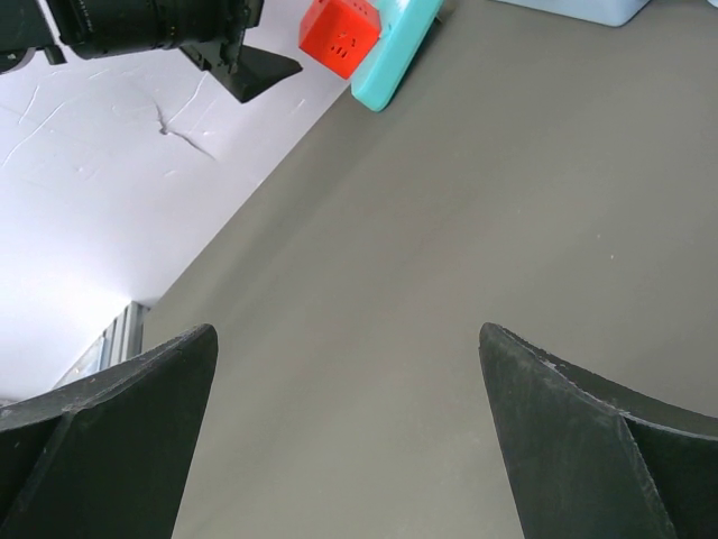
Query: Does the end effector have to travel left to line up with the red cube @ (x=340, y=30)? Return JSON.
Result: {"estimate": true}
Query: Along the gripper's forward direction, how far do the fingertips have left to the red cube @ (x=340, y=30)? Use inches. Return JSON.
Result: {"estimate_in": 13.9}
